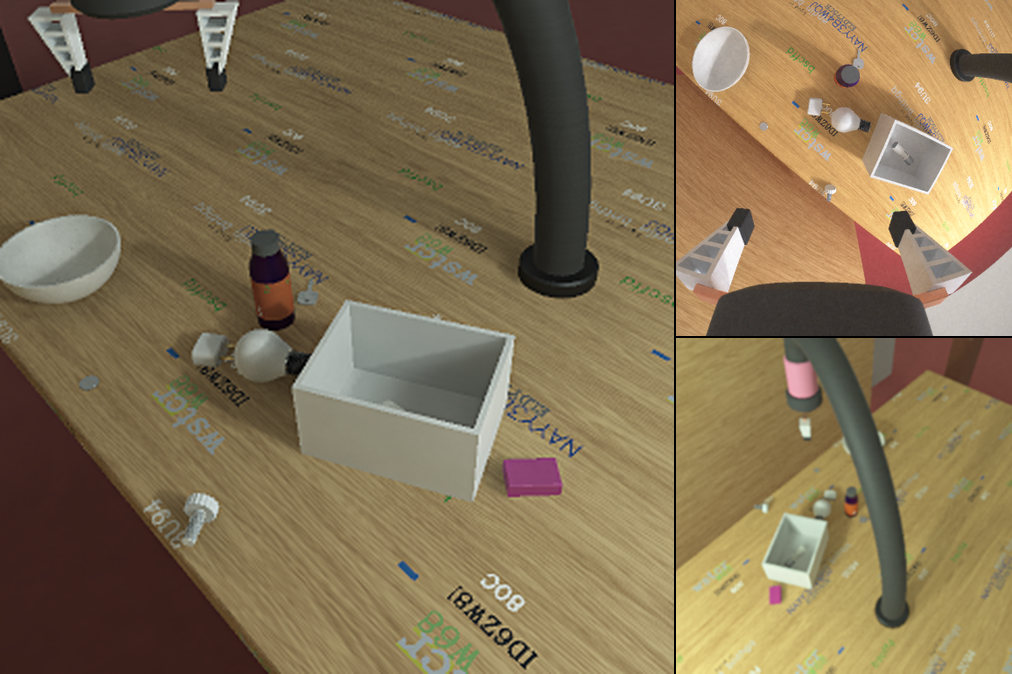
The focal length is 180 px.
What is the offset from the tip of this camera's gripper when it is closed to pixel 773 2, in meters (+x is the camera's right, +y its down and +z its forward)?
(-0.130, -0.410, 0.151)

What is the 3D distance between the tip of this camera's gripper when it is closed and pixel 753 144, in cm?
102.5

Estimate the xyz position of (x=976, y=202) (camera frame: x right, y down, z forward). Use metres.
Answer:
(0.530, 0.134, 0.583)

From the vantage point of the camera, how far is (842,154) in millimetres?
444

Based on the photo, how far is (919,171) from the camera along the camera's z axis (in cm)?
46.7

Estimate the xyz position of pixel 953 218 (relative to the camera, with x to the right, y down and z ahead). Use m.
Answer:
(0.422, 0.189, 0.597)

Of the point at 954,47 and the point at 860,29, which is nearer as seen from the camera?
the point at 860,29

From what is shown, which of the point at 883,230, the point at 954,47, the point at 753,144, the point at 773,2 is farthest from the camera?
the point at 753,144

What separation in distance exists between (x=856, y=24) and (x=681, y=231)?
2.279 feet

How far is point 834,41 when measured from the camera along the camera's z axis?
32.9cm

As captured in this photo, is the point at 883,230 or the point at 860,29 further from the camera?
the point at 883,230

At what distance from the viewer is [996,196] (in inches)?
23.29

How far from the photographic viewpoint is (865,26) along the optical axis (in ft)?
1.045

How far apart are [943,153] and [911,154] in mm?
90

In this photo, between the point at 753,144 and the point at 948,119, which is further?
the point at 753,144

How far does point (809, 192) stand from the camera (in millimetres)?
1150

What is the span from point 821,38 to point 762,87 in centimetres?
17.3

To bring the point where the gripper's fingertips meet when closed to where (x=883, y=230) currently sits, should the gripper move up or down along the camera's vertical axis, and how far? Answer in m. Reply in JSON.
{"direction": "down", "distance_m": 0.171}

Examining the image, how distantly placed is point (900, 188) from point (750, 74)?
492mm

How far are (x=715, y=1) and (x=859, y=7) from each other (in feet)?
1.183

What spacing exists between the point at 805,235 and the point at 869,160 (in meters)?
0.577

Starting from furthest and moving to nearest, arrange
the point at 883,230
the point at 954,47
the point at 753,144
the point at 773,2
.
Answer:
the point at 753,144, the point at 883,230, the point at 954,47, the point at 773,2

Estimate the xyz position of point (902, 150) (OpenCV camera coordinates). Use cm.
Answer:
(14.3, -4.3, 43.0)

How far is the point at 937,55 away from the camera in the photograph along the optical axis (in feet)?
1.167

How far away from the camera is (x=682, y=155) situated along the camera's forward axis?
1.614 ft

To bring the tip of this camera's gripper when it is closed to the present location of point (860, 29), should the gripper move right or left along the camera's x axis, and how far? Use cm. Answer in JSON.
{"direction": "right", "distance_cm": 5.9}

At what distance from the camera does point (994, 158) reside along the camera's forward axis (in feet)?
1.657
